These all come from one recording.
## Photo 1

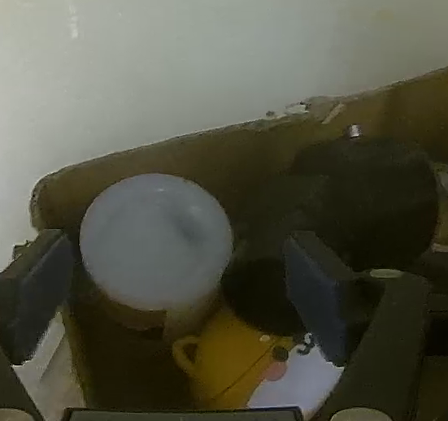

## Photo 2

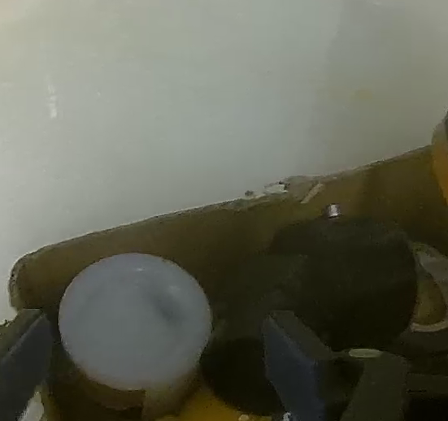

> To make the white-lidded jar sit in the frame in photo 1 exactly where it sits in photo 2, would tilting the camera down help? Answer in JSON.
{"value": "no"}
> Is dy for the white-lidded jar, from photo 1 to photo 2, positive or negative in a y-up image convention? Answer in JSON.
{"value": "negative"}
